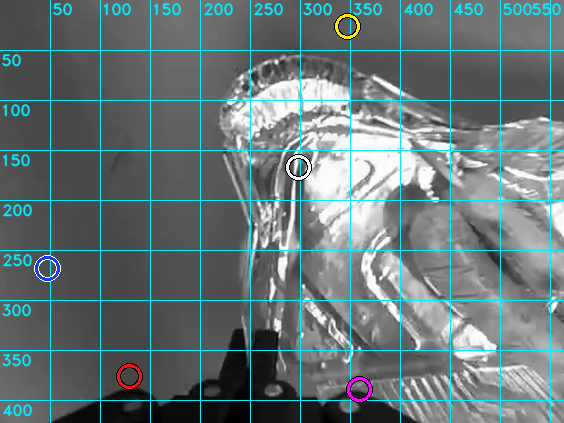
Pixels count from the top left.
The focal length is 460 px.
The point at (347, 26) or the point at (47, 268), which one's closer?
the point at (347, 26)
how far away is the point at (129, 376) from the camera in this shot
32.8 cm
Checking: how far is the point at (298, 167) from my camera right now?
17.5 cm
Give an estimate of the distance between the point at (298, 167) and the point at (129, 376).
23.5 cm
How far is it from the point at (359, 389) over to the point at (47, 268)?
20.6 cm
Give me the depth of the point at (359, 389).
18.4 cm
